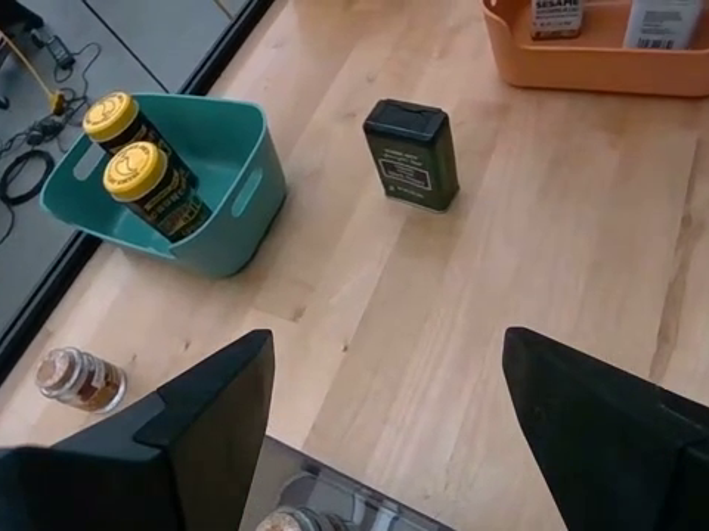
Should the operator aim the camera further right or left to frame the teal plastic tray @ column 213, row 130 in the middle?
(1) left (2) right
1
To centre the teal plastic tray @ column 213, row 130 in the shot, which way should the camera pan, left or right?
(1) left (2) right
1
